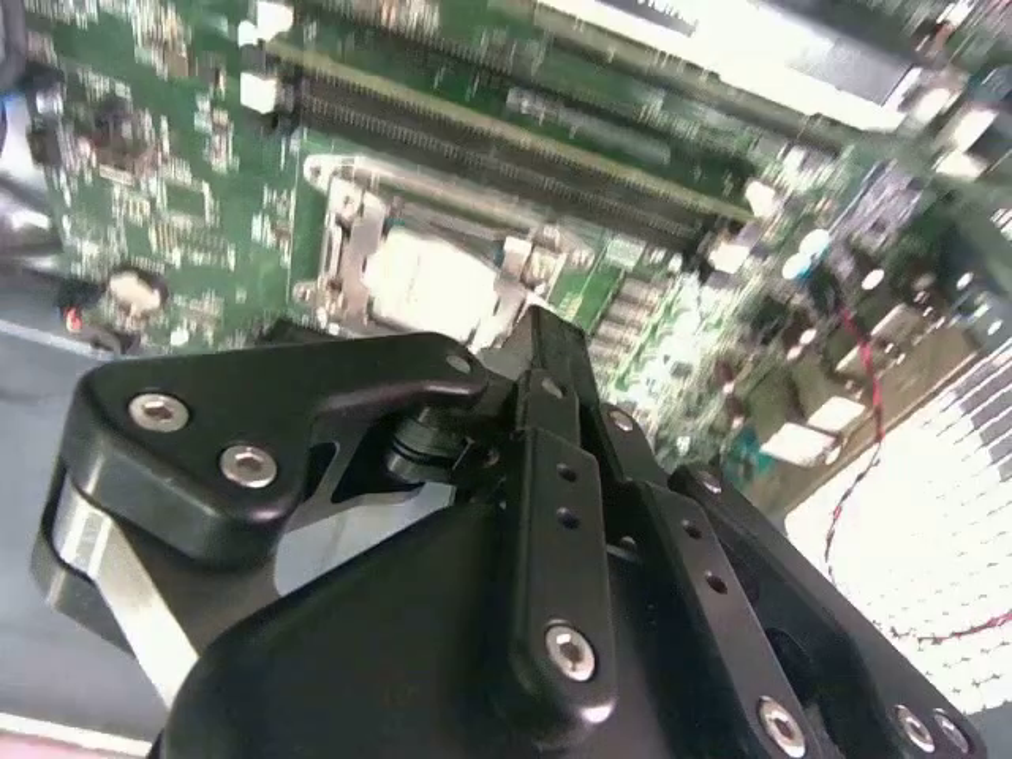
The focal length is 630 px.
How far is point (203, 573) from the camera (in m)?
0.07
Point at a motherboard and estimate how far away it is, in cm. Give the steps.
Location: (275, 169)
Edges: (59, 232), (944, 232)
Span in the image = 944 - 59 = 885 px
Physical span ≈ 32.0 cm
Distance = focal length × physical span / span in the image = 630 × 32.0 / 885 = 22.8 cm
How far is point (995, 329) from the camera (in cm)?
18.6
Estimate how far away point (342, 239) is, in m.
0.22
